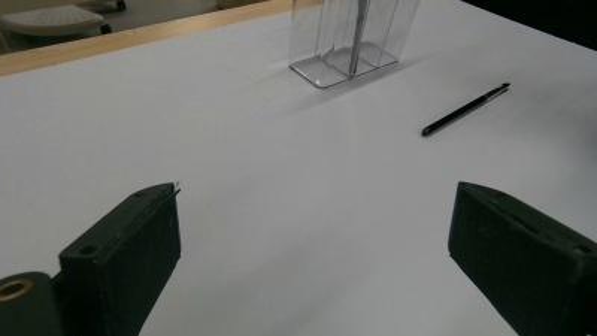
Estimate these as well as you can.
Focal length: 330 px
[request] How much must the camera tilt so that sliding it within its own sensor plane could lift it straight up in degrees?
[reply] 45
